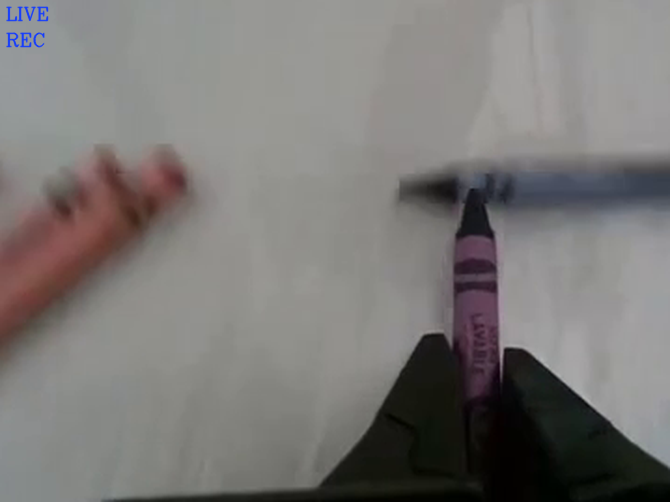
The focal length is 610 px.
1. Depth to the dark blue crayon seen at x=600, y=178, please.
0.128 m
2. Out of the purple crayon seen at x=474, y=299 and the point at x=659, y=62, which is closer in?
The purple crayon seen at x=474, y=299
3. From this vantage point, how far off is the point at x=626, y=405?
0.108 m
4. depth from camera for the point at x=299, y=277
0.121 m
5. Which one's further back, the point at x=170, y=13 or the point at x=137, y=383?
The point at x=170, y=13
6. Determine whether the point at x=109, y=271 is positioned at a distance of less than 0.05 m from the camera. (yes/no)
No
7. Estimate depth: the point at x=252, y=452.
0.109 m
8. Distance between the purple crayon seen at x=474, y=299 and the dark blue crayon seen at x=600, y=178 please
0.046 m
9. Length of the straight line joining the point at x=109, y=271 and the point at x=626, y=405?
0.104 m
